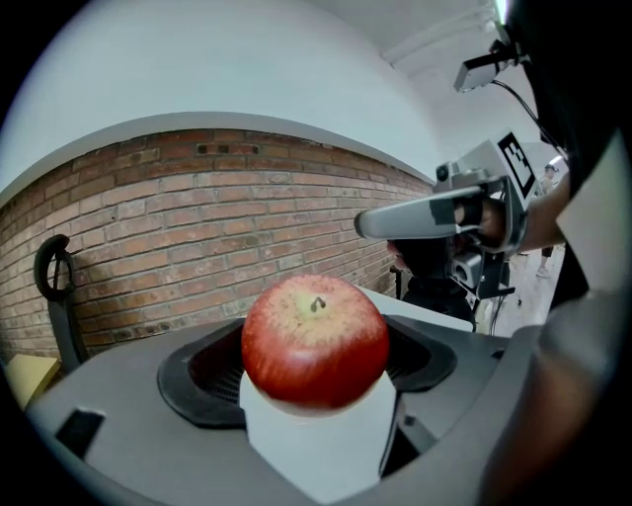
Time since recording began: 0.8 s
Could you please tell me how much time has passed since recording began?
0.8 seconds
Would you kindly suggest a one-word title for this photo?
Gripper
What is the distance between the camera and the surface at (400, 192)? Reply in plain English.
From the viewpoint of this photo, the surface at (400, 192) is 111.3 cm away.
Camera-wise, the surface at (346, 159) or the apple at (314, 340), which is closer? Reply in plain English.
Between the surface at (346, 159) and the apple at (314, 340), the one closer to the camera is the apple at (314, 340).
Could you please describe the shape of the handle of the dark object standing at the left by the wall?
It is shaped like a rounded loop.
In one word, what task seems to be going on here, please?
Grasping
